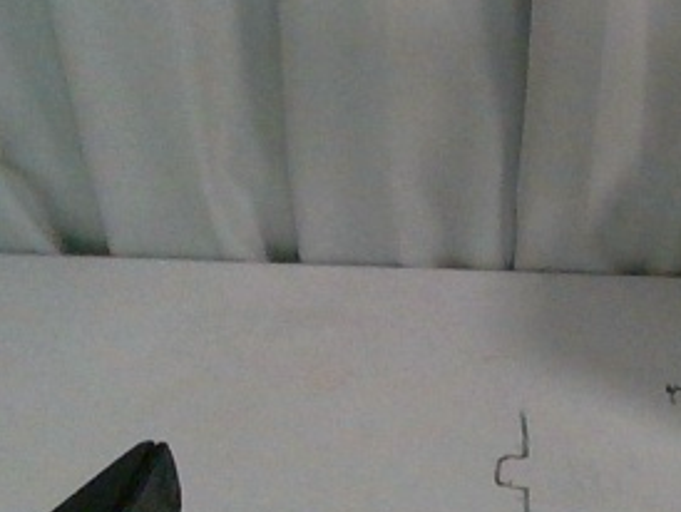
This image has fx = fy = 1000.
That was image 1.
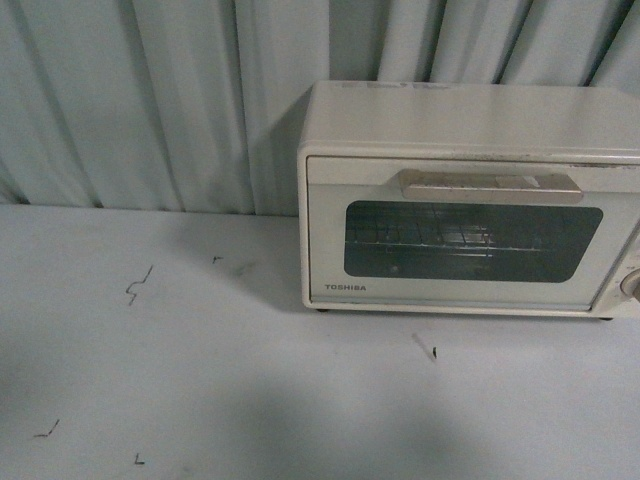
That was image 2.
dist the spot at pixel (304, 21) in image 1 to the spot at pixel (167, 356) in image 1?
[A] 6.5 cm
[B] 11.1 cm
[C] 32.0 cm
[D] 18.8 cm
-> [D] 18.8 cm
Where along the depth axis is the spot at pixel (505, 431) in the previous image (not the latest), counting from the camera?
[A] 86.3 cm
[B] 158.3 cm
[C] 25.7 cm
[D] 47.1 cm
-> [D] 47.1 cm
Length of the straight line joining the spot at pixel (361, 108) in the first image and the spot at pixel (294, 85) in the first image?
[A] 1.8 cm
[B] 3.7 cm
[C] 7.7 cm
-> [B] 3.7 cm
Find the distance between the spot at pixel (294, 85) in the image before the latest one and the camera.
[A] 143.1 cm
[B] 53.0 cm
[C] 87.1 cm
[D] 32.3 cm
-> [B] 53.0 cm
